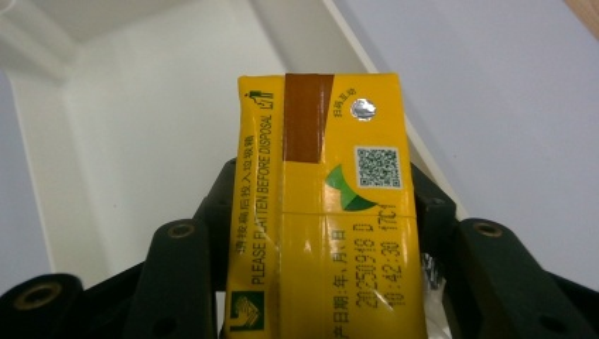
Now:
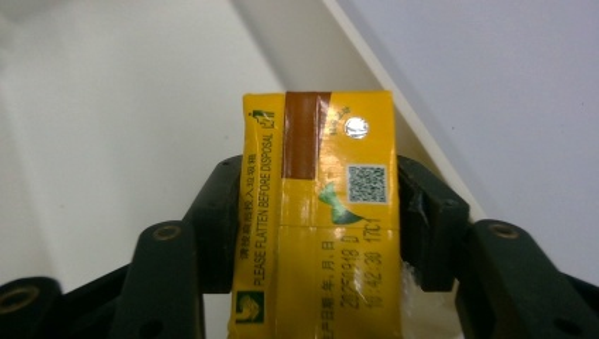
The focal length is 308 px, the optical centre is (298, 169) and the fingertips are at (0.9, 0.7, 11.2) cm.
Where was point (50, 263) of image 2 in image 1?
[104, 258]
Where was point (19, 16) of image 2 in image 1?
[83, 38]
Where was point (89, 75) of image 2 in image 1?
[139, 92]
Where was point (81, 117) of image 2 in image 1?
[131, 129]
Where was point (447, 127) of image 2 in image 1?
[448, 152]
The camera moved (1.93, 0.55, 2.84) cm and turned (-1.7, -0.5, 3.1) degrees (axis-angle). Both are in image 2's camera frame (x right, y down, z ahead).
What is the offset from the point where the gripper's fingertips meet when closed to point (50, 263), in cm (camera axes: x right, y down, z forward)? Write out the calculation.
Same point in image 1: (104, 258)
Lens distortion: small
Corrected for the turn = (104, 258) rotated by (1.7, 0.5, -3.1) degrees = (114, 258)
Parallax in x = 114 − 50 = 64 px
Pixels from centre = 114 − 298 = -184 px
Depth = (focal length × move right − pixels from centre × move ahead) / parallax = (308 × 1.93 − (-184) × 2.84) / 64 = (594.44 − (-522.56)) / 64 = 1117 / 64 = 17.5 cm
Right of the camera ≈ -14.3 cm
Down from the camera ≈ 5.4 cm
From the fingertips = (right, down, depth) − fingertips = (-14.3, 5.4, 17.5) − (0.9, 0.7, 11.2) = (-15.2, 4.7, 6.3) cm
Between the fingers? no
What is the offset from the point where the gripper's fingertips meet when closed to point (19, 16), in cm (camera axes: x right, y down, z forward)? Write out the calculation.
Same point in image 1: (83, 38)
Lens distortion: small
Corrected for the turn = (83, 38) rotated by (1.7, 0.5, -3.1) degrees = (77, 40)
Parallax in x = 77 − 19 = 58 px
Pixels from centre = 77 − 298 = -221 px
Depth = (focal length × move right − pixels from centre × move ahead) / parallax = (308 × 1.93 − (-221) × 2.84) / 58 = (594.44 − (-627.64)) / 58 = 1222.08 / 58 = 21.1 cm
Right of the camera ≈ -19.3 cm
Down from the camera ≈ -10.6 cm
From the fingertips = (right, down, depth) − fingertips = (-19.3, -10.6, 21.1) − (0.9, 0.7, 11.2) = (-20.2, -11.3, 9.9) cm
Between the fingers? no
